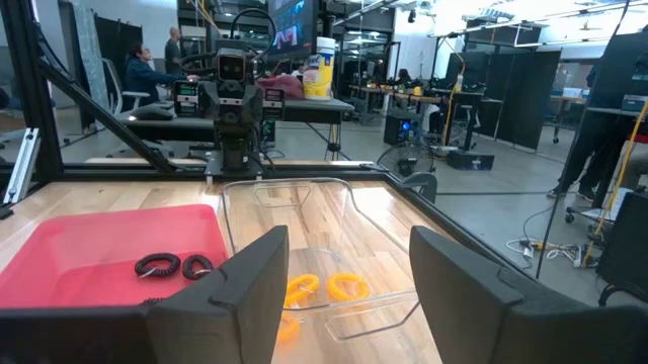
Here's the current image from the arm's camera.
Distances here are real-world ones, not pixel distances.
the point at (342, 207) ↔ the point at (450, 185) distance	128.8 inches.
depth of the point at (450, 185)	142.1 inches.
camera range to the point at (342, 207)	25.4 inches.
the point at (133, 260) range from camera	16.5 inches.
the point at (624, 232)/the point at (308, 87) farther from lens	The point at (624, 232).
